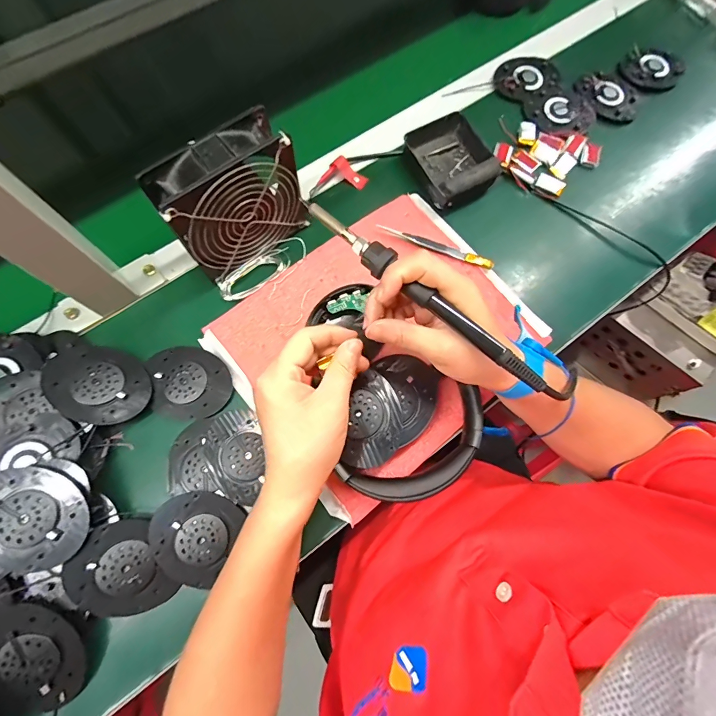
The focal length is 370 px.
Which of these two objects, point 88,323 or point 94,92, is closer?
point 88,323

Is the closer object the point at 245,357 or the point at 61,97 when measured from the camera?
the point at 245,357

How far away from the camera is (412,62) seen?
666 millimetres

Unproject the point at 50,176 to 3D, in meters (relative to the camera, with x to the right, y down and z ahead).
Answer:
(-0.696, -0.410, 0.844)

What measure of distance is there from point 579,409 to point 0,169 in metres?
0.47

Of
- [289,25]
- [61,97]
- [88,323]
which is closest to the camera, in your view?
[88,323]

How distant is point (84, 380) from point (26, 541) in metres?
0.13

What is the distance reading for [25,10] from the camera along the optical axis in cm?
68.7

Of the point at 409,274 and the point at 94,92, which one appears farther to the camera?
the point at 94,92

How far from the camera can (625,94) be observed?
485 millimetres

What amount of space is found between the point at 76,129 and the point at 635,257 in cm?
118.3

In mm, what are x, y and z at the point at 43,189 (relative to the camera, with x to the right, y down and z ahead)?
(-702, -377, 833)

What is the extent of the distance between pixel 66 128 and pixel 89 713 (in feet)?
3.64

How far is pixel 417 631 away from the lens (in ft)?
0.83

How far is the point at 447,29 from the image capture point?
596 millimetres

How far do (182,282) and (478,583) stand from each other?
38.0cm

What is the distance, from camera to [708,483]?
258mm

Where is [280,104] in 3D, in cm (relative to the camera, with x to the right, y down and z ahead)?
(-16.8, -54.9, 80.8)

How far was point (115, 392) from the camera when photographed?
0.33 m

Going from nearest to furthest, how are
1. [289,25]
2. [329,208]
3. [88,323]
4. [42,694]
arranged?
[42,694], [88,323], [329,208], [289,25]

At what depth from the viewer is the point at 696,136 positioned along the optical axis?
0.48 metres

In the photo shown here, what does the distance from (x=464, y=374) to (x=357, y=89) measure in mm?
727

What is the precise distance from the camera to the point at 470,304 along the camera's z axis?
25.5 centimetres
